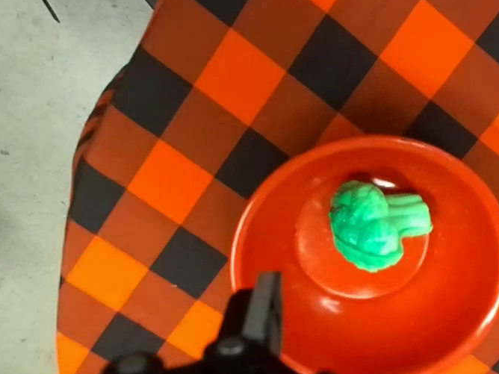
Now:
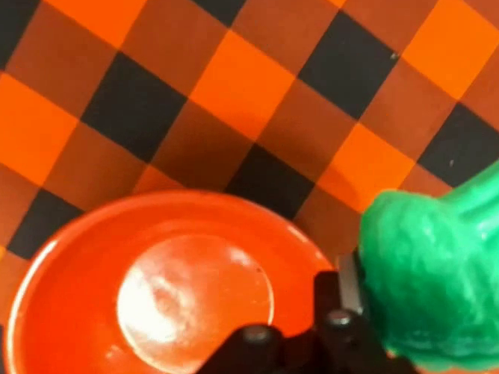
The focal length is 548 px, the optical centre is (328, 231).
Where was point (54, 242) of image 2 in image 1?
[274, 174]
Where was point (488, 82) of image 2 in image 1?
out of view
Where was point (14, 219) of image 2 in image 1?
[224, 153]
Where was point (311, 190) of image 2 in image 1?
[474, 144]
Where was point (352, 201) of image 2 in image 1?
out of view
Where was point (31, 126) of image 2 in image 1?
[247, 75]
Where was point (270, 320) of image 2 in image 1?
[423, 255]
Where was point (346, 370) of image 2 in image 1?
on the gripper
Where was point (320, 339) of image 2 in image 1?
on the gripper
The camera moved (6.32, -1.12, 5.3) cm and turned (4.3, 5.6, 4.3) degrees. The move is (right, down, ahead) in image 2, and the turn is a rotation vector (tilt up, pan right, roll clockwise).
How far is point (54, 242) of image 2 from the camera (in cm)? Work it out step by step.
Same point in image 1: (274, 174)
Lens distortion: small
Corrected for the turn = (274, 174) rotated by (-4.3, -5.6, -4.3) degrees = (217, 221)
Disparity in x = 217 - 54 = 163 px
Pixels from centre = 217 - 328 = -111 px
Depth = (focal length * move right - pixels from centre * move ahead) / disparity = (548 * 6.32 - (-111) * 5.3) / 163 = (3463.36 - (-588.3)) / 163 = 4051.66 / 163 = 24.9 cm
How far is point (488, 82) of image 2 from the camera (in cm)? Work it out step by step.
Same point in image 1: out of view, so can't triangulate
Estimated depth ≈ 30.0 cm
